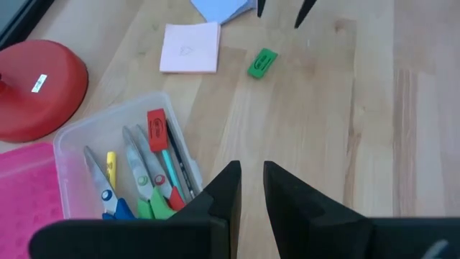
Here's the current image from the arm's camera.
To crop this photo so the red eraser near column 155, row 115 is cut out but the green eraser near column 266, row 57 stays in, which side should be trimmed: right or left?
Left.
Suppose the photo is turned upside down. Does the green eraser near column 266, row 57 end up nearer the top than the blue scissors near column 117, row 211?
No.
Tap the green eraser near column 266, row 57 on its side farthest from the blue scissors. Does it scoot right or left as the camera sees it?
Left.
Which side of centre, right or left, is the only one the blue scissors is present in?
Left.
